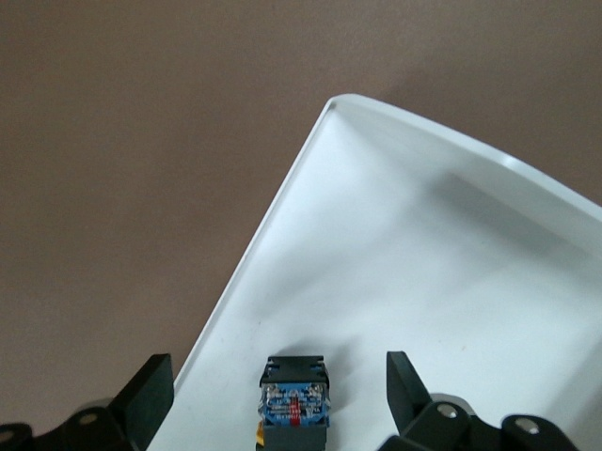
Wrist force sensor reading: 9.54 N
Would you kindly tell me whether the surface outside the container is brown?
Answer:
Yes, the surface outside it is brown.
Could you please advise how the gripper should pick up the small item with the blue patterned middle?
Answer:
Close the fingers gently on its opposite sides and lift it straight up.
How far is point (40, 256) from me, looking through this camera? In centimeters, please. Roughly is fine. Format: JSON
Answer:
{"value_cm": 28}
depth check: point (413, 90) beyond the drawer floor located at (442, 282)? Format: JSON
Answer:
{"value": true}
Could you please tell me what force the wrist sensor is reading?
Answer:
9.54 N
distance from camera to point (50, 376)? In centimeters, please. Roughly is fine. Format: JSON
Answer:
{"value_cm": 30}
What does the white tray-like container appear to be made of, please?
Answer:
Smooth plastic, it seems
